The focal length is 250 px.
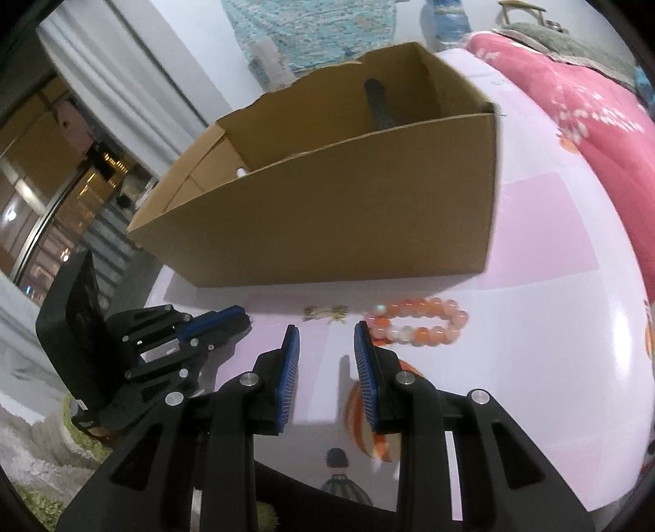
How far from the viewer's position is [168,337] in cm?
17.7

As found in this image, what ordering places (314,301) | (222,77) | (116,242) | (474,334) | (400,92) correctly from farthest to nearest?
1. (116,242)
2. (222,77)
3. (400,92)
4. (314,301)
5. (474,334)

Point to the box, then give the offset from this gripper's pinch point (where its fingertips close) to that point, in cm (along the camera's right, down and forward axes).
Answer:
(328, 229), offset (0.1, -5.8, 0.6)

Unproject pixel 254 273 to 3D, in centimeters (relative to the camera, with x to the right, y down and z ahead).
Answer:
(-5.9, 0.3, 20.5)

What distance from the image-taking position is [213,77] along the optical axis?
1185 mm

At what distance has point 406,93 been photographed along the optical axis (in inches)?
8.72

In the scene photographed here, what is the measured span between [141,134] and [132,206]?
0.532m

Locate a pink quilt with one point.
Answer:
(594,123)

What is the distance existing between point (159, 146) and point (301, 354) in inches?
58.29

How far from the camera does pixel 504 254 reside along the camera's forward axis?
0.138m

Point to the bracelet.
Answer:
(418, 323)

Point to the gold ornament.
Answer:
(326, 312)

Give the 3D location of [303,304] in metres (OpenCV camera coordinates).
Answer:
(-0.016, 0.027, 0.194)

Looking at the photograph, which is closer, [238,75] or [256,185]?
[256,185]

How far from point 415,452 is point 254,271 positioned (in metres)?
0.180

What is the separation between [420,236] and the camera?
0.413ft

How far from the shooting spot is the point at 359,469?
0.112 metres

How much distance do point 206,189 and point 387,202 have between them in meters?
0.267

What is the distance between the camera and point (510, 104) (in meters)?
0.198

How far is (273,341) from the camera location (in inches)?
7.39

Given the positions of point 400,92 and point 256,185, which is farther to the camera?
point 400,92
